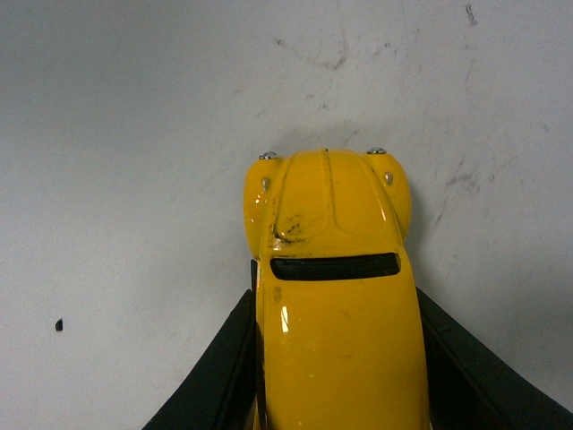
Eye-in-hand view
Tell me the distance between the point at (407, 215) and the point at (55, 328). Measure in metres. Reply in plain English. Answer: Around 0.114 m.
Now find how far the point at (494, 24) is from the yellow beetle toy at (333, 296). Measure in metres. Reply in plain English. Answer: 0.124 m
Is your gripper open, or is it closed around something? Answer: Closed around something
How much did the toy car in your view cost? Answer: I can't tell what the toy car cost from a photo.
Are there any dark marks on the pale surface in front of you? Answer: Yes, the pale surface has some dark marks on it.
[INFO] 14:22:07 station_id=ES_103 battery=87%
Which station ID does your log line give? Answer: The log line gives the station ID as ES_103.
